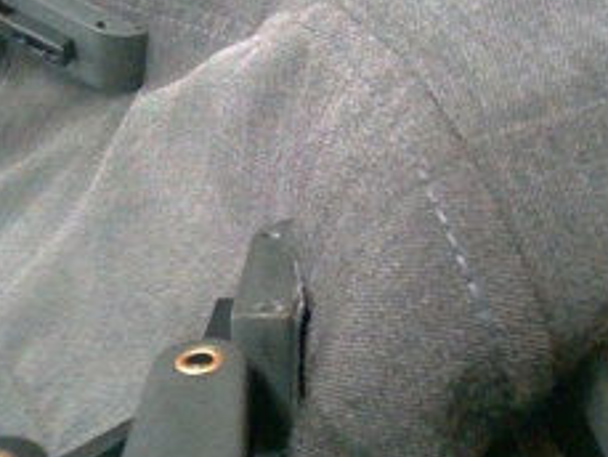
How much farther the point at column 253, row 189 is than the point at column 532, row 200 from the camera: 0.041 m.
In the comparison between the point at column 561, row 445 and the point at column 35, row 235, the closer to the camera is the point at column 561, row 445.
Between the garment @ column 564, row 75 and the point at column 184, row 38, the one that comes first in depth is the garment @ column 564, row 75.
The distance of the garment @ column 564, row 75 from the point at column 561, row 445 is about 0.046 m.
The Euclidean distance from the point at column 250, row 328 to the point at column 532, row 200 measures 0.039 m.
